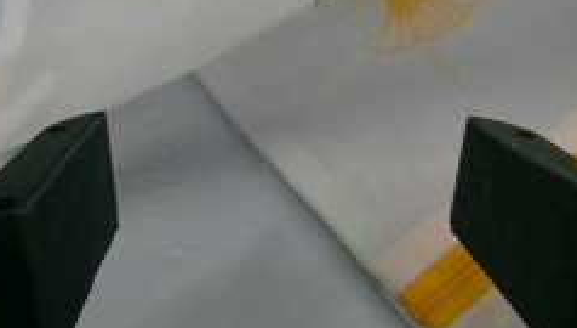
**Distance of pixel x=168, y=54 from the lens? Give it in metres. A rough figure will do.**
The distance between the lens and pixel x=168, y=54 is 0.17 m.

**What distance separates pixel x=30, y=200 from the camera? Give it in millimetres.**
Pixel x=30, y=200 lies at roughly 69 mm from the camera.

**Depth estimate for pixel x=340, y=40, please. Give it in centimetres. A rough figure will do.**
Pixel x=340, y=40 is at a depth of 17 cm.

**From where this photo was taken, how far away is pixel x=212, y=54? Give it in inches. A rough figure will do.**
Looking through the camera, pixel x=212, y=54 is about 7 in away.

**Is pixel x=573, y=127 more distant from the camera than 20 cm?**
nope

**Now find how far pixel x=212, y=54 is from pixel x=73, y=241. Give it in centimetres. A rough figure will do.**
Pixel x=73, y=241 and pixel x=212, y=54 sit about 10 cm from each other.

